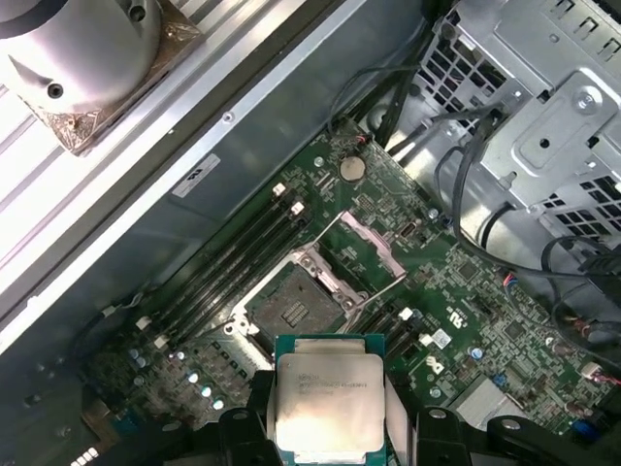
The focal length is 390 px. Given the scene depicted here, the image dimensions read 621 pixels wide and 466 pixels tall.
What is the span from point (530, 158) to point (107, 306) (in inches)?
11.42

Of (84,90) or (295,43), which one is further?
(84,90)

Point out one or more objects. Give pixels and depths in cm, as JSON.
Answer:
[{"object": "cpu cover", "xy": [376, 244], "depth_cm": 30.8}]

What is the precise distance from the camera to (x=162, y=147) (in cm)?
16.5

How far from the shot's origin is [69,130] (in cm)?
33.8

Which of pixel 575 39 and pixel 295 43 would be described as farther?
pixel 575 39

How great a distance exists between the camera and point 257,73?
16.7 cm

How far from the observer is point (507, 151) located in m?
0.228

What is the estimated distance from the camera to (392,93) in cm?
33.0

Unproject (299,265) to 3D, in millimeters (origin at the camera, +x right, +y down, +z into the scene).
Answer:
(-7, 22, 306)

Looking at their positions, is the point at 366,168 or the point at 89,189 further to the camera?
the point at 89,189

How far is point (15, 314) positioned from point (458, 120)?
1.050 ft

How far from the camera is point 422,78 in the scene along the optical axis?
0.311 metres

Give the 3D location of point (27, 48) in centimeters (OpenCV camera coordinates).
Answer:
(-19.3, -13.0, 26.2)

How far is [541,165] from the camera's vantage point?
227mm

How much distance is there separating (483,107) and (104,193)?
10.00 inches

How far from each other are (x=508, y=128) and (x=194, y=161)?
7.23 inches

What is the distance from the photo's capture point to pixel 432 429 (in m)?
0.102
